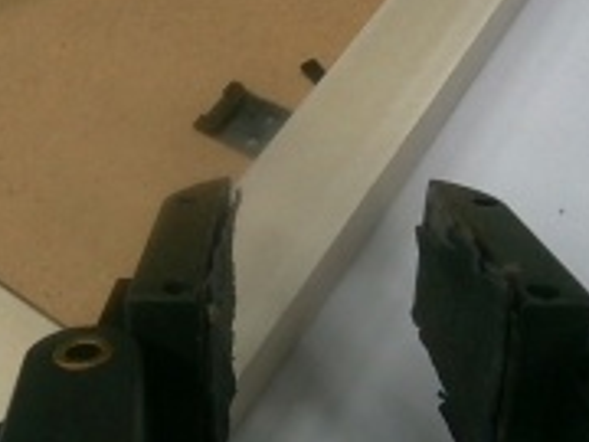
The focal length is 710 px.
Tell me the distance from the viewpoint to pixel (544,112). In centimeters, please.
16.6
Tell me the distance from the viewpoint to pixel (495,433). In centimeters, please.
7.7
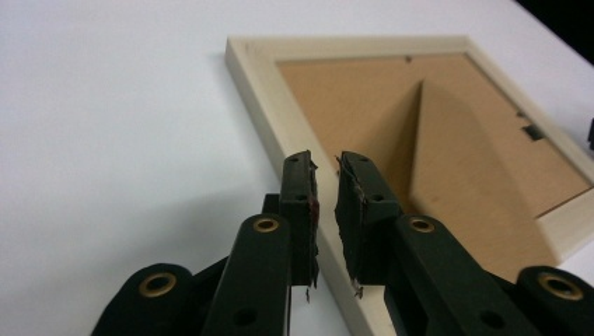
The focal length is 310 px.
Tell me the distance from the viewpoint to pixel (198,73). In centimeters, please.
20.2
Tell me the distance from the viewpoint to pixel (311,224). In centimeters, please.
7.8
